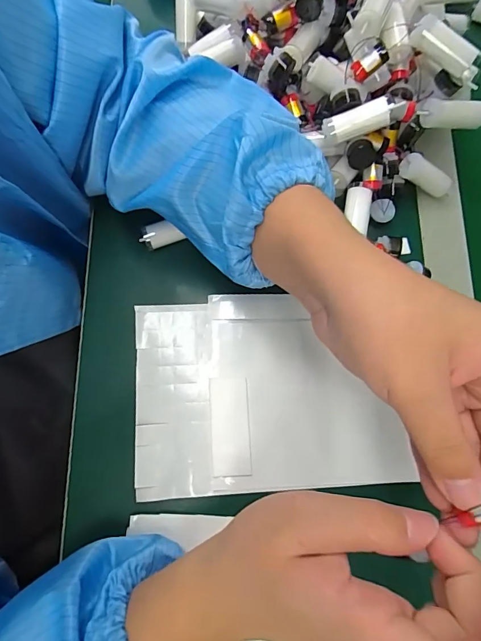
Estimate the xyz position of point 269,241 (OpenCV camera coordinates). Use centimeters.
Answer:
(1.6, -4.4, 22.0)

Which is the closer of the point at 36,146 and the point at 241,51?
the point at 36,146

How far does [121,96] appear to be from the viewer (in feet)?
0.821

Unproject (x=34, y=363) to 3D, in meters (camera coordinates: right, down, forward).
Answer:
(-0.150, 0.031, 0.285)

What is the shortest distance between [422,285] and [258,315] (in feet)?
0.528

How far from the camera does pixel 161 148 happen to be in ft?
0.824

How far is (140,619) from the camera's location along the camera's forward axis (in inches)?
8.33

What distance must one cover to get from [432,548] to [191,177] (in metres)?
0.235

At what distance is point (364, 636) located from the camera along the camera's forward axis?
0.150 meters

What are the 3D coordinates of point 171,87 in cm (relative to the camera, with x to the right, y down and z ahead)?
(-4.5, -15.2, 25.5)

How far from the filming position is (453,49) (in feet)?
0.944

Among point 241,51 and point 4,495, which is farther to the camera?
point 241,51

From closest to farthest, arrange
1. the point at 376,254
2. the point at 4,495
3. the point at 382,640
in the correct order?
the point at 382,640, the point at 376,254, the point at 4,495

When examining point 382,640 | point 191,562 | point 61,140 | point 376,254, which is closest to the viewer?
point 382,640

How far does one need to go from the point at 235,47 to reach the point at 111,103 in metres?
0.148

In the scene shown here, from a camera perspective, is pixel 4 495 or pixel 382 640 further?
pixel 4 495

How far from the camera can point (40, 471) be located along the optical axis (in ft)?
1.094

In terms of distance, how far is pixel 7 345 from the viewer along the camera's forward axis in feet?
0.790

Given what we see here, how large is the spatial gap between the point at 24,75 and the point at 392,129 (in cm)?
26.7

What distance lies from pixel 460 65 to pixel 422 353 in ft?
0.841

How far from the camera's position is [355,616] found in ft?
0.506

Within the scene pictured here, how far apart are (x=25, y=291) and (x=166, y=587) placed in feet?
0.627

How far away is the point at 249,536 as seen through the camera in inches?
7.72
